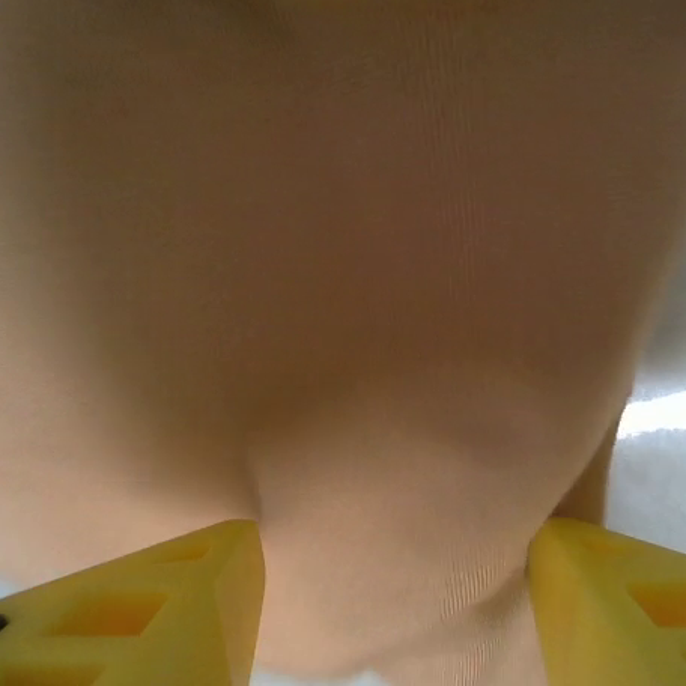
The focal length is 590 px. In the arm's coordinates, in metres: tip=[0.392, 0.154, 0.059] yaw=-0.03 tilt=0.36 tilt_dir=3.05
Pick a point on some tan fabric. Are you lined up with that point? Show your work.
Tan fabric: pixel (298, 245)
Spot straight below the gripper: (432, 469)
Error right in the picture ≈ -0.023 m
Error up in the picture ≈ 0.042 m
Picture right, in the arm's axes = (cos(yaw), sin(yaw)) = (cos(-0.03), sin(-0.03)) = (1.000, -0.030)
Picture up, in the arm's axes = (-sin(yaw), cos(yaw)) = (0.030, 1.000)
Move = error right × picture right + error up × picture up = -0.023 × (1.000, -0.030) + 0.042 × (0.030, 1.000) = (-0.022, 0.043) m
New position = tip + move = (0.392, 0.154) + (-0.022, 0.043) = (0.370, 0.197) m
Length of the move = √((-0.022)² + 0.043²) = 0.048 m
Lined up (within 0.02 m)? 0.048 ≥ 0.02, so no
